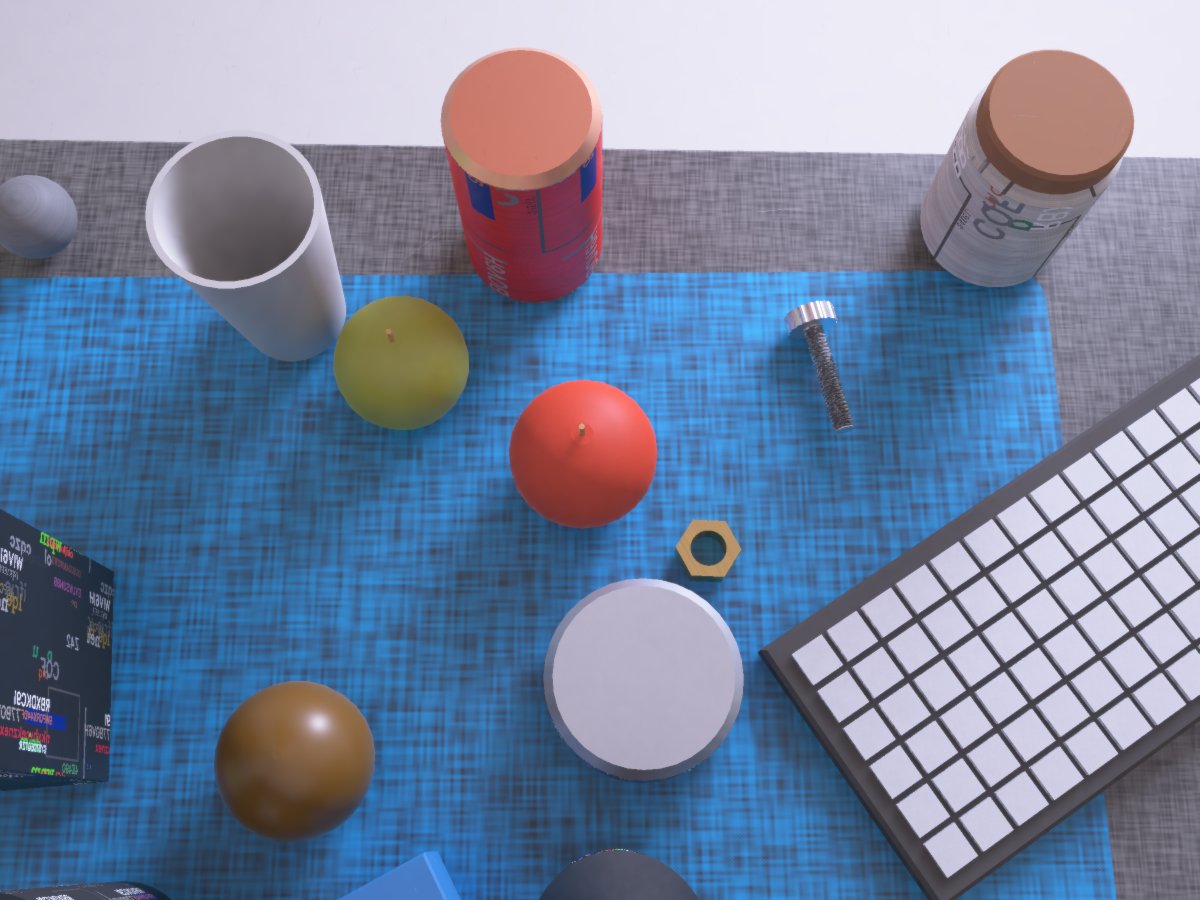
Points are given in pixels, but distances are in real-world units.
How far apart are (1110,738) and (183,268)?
1.452 feet

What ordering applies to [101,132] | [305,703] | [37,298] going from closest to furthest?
1. [305,703]
2. [37,298]
3. [101,132]

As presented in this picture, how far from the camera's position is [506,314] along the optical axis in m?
0.630

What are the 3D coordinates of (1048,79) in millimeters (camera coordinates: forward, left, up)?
(544, -189, 156)

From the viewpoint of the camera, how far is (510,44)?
5.707 feet

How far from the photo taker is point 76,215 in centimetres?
62.8

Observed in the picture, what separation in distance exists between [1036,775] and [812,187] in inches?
11.80

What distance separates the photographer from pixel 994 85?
1.782 ft

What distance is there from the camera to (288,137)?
66.88 inches

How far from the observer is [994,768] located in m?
0.551

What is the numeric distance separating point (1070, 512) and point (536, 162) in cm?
28.7

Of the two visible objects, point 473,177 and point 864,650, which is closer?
point 473,177

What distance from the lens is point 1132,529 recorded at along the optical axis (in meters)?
0.581

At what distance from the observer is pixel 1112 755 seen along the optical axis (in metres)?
0.552

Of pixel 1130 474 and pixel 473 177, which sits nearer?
pixel 473 177

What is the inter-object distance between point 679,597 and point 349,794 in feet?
0.519

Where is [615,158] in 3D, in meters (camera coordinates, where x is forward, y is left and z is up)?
(0.656, -0.008, 0.148)
